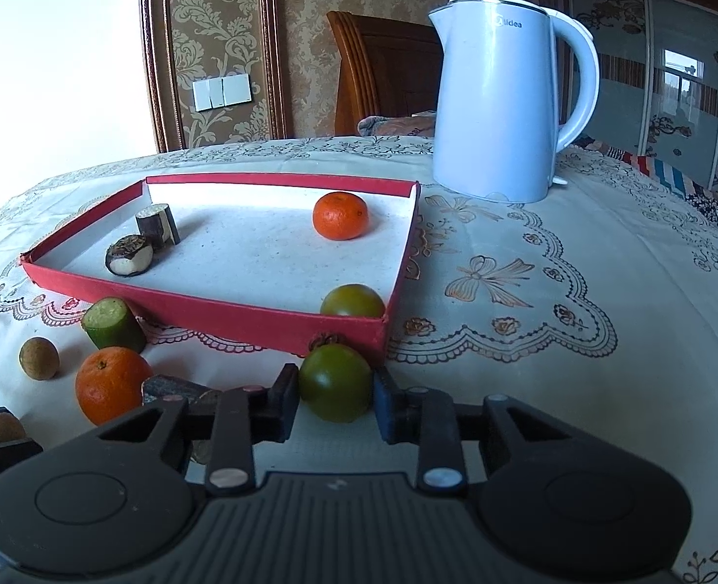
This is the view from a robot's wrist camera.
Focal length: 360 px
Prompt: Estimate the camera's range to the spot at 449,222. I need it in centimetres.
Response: 32.1

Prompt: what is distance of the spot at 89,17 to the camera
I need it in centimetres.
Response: 55.0

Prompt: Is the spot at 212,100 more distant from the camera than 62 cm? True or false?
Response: true

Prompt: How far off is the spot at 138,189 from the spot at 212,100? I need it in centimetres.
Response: 69.1

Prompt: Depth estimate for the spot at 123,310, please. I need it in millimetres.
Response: 181

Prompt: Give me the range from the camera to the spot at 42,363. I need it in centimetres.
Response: 15.5

